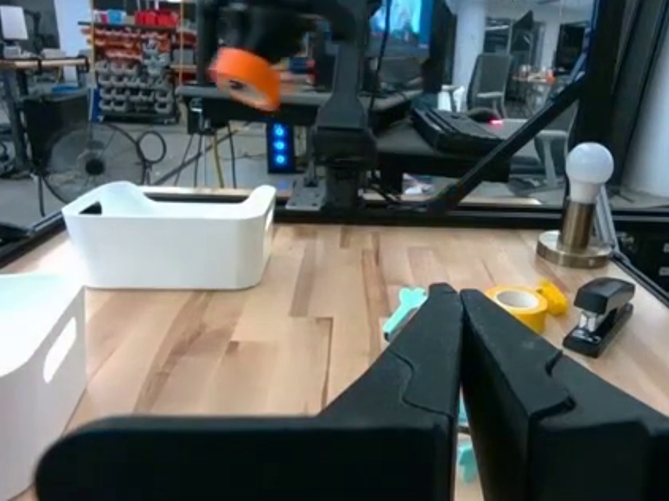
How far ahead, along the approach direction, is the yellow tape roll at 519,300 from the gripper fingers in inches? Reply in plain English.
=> 11.0 inches forward.
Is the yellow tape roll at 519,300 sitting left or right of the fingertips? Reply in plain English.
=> The yellow tape roll at 519,300? right.
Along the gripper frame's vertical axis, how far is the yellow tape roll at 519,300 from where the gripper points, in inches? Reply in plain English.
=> You'd move 5.9 inches down.
